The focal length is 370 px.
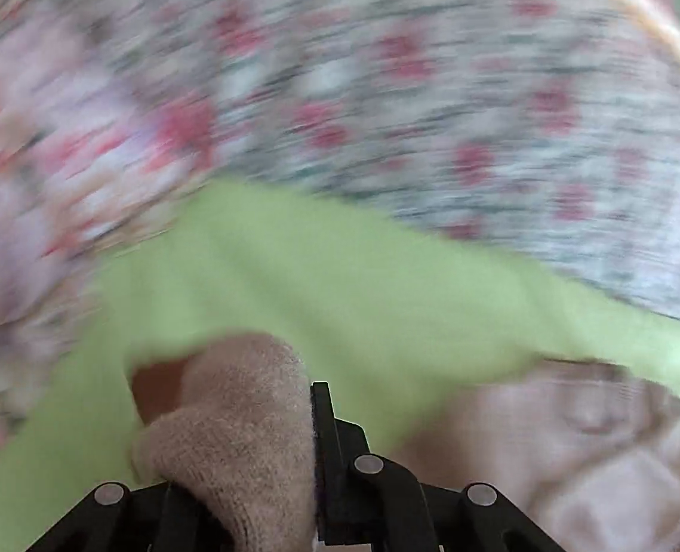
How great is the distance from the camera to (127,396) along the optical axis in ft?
0.67

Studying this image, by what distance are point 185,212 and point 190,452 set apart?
0.28 metres

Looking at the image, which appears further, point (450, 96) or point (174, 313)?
point (450, 96)

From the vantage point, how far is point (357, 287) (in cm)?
31.2

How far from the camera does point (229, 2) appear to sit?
0.814 feet

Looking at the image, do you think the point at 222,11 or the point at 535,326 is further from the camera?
the point at 535,326

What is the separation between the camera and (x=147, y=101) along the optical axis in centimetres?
29.8

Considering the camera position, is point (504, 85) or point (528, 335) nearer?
point (504, 85)

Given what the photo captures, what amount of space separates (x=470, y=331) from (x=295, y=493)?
28.4cm

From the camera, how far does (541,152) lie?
12.06 inches

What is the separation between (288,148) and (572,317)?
36.4cm

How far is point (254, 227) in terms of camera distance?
31.8 cm

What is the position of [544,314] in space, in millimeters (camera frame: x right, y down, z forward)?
(226, 38, 360)

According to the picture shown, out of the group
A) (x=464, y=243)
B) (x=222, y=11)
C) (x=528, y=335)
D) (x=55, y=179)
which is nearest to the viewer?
(x=55, y=179)

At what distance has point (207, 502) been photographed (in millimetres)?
59

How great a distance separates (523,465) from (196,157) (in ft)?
1.33

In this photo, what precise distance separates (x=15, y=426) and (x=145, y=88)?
0.32 metres

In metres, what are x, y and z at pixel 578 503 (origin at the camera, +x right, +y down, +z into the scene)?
(0.209, 0.182, 0.218)

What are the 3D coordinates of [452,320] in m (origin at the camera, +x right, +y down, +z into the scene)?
(0.102, 0.039, 0.323)

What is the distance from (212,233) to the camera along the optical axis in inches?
11.97

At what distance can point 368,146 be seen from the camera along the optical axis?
0.33m

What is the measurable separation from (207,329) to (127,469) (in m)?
0.12

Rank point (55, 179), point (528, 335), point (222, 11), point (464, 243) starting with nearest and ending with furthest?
point (55, 179) → point (222, 11) → point (528, 335) → point (464, 243)
